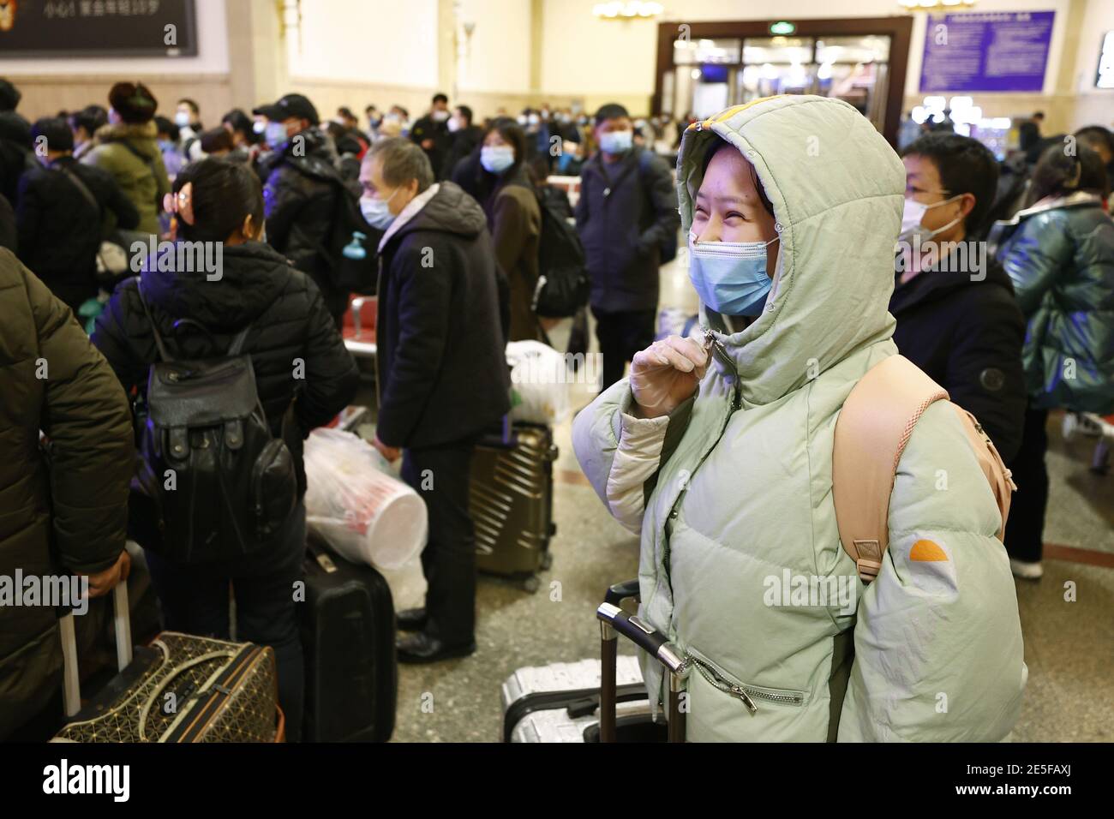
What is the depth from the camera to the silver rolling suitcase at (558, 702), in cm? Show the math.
Edge pixels: (501, 710), (645, 692)
Actual span parallel to the image plane ~ 30.0 cm
Span in the image = sqrt((645 - 501)**2 + (710 - 692)**2) = 145 px
Focal length ~ 850 px
Distance = focal length * actual span / span in the image = 850 * 30.0 / 145 = 175.9 cm
